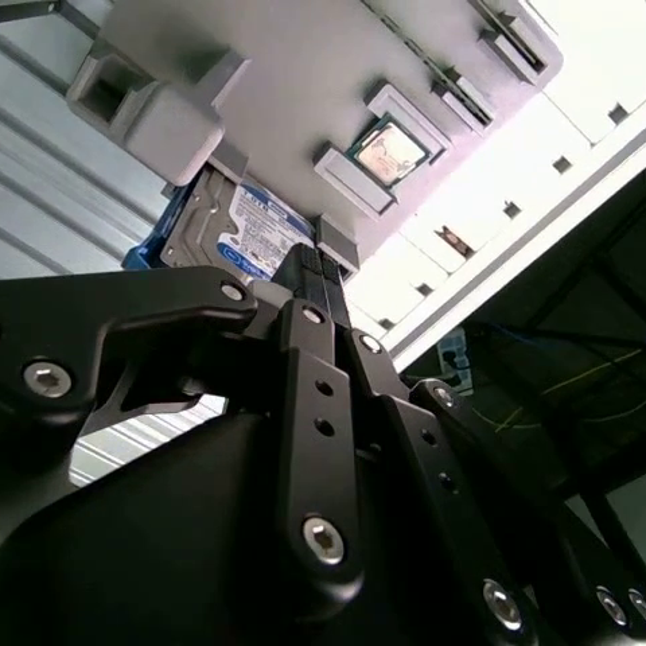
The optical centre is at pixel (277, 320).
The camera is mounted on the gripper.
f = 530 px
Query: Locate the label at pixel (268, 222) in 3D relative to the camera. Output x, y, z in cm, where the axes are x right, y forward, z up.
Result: (-0.5, 30.8, 5.6)
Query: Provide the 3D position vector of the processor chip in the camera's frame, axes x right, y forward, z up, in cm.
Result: (6.8, 32.5, 10.2)
